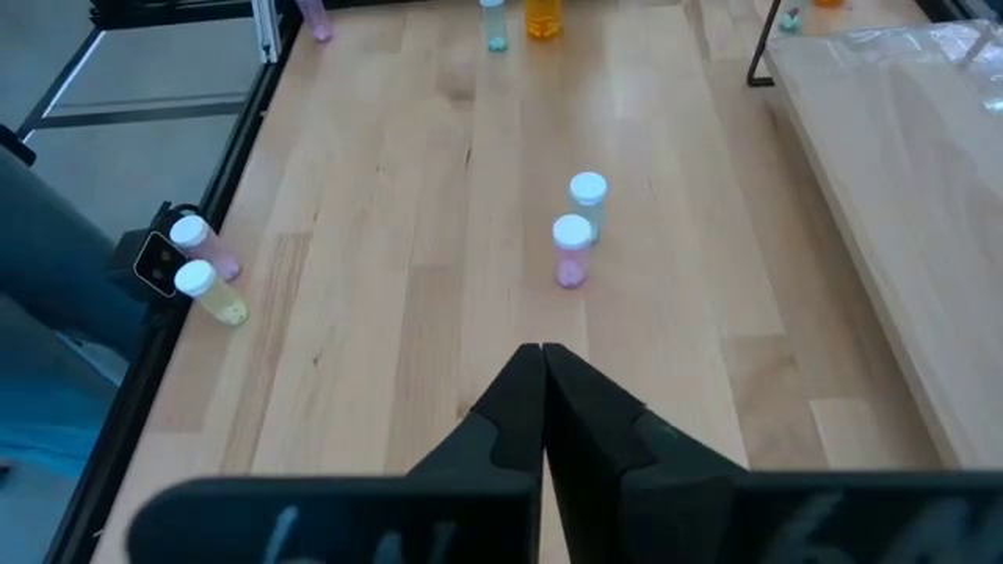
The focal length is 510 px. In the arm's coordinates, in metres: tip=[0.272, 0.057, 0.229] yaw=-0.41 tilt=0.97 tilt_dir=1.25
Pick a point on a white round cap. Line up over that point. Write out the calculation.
White round cap: at (196, 274)
Spot straight below the gripper: (569, 530)
Error right in the image: about -0.259 m
Error up in the image: about 0.163 m
Image right, in the arm's axes = (cos(yaw), sin(yaw)) = (cos(-0.41), sin(-0.41)) = (0.917, -0.399)
Image up, in the arm's axes = (-sin(yaw), cos(yaw)) = (0.399, 0.917)
Move = error right * image right + error up * image up = -0.259 * (0.917, -0.399) + 0.163 * (0.399, 0.917) = (-0.172, 0.253) m
Target = tip + move = (0.272, 0.057) + (-0.172, 0.253) = (0.100, 0.310) m
Length of the move = sqrt((-0.172)^2 + 0.253^2) = 0.306 m
Already lined up (within 0.02 m)? 0.306 >= 0.02, so no
